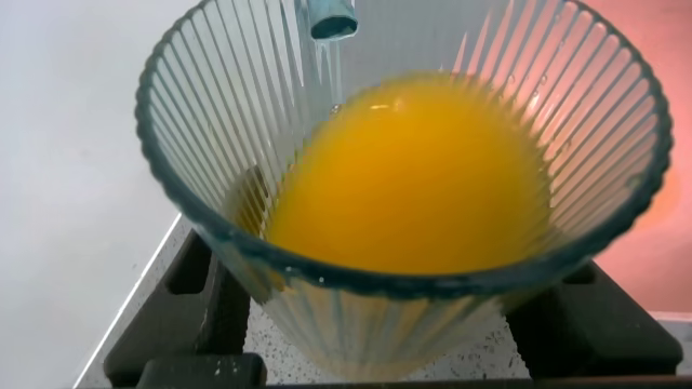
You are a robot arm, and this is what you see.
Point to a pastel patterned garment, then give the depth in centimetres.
I don't see any pastel patterned garment in this image.

Estimate depth: the spot at (44,135).
30.8 centimeters

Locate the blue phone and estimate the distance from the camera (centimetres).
I can't answer that: there isn't a blue phone in the photo.

Quick one: depth of the spot at (169,17)?
33.6 centimeters

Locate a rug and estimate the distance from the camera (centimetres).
I don't see the rug anywhere in the frame.

